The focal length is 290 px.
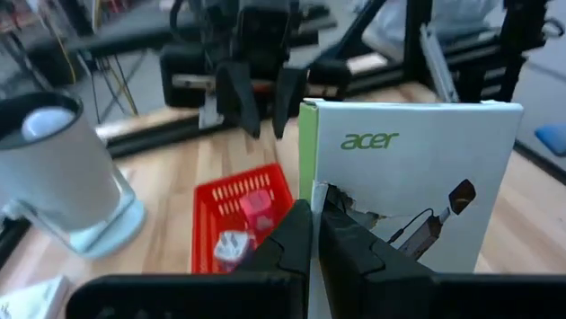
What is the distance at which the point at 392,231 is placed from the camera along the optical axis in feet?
0.351

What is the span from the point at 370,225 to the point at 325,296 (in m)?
0.030

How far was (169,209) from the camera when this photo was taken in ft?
1.406

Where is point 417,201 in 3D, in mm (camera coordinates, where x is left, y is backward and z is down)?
(-49, -105, 15)

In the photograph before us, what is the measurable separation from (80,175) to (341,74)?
0.307 metres

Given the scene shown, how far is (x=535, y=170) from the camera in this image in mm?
352

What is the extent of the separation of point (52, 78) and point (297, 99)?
3.729m

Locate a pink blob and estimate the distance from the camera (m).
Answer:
(258,207), 0.341 m

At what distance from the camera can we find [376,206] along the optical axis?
0.338 feet

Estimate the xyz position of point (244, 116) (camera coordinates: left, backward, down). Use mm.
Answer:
(32, -247, -36)

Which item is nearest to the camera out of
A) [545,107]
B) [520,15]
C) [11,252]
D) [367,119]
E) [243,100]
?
[367,119]

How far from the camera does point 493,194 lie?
10.8 centimetres

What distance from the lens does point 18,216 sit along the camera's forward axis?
31.6cm

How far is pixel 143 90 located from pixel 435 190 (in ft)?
11.169

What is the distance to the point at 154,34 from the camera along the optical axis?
81.0 centimetres

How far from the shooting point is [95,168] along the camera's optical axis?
344 mm

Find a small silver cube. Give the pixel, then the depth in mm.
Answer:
(229, 245), 305 mm

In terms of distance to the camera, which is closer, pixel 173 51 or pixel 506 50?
pixel 173 51

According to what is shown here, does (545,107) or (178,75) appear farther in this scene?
(545,107)
